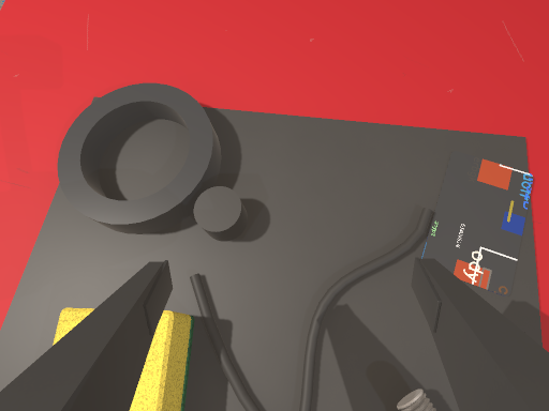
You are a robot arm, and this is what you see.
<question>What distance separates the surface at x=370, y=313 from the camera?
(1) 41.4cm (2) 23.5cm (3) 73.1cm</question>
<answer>2</answer>
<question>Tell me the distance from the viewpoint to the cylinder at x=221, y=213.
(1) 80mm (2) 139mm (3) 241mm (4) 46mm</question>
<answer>3</answer>
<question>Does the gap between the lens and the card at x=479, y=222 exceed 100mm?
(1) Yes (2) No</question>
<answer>1</answer>
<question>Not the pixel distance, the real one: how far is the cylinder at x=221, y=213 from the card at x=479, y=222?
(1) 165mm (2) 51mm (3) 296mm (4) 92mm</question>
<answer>1</answer>
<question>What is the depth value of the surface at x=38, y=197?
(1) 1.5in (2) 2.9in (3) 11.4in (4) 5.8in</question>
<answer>3</answer>
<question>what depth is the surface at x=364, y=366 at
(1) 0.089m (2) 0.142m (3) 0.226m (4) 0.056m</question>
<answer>3</answer>
